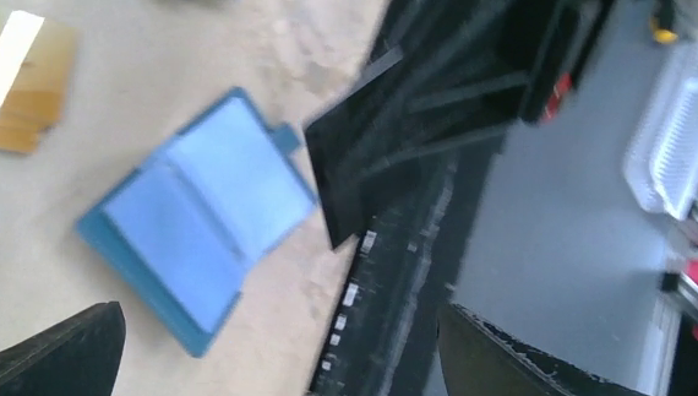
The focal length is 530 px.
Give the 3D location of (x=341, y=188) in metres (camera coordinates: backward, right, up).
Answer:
(-0.197, -0.003, 0.003)

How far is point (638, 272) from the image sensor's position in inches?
28.18

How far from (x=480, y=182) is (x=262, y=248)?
9.82 inches

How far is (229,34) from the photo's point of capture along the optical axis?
361mm

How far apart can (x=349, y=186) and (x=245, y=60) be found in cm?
20.5

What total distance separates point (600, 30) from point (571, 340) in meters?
0.500

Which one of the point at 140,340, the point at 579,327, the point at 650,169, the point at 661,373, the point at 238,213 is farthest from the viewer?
the point at 661,373

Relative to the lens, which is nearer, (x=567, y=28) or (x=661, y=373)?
(x=567, y=28)

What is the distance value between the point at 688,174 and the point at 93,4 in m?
0.726

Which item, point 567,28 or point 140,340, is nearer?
point 567,28

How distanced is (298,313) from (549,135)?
0.363 m

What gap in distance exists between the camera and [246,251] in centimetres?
34.8

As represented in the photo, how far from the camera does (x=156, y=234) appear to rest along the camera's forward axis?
0.943 ft

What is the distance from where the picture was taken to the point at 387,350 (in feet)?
1.419

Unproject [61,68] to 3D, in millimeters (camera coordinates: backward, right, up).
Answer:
(-279, -158, 71)

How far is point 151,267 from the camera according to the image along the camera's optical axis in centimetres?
27.7

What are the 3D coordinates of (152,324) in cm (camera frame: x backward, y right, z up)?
(-31.5, -12.3, -7.9)

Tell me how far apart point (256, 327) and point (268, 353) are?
0.86 inches

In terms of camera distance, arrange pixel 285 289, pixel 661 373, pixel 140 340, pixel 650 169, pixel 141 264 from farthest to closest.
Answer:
pixel 661 373, pixel 650 169, pixel 285 289, pixel 140 340, pixel 141 264

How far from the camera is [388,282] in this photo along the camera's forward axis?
17.23 inches

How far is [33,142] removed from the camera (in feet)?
0.894

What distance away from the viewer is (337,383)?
0.400m

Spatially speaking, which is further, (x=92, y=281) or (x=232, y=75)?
(x=232, y=75)
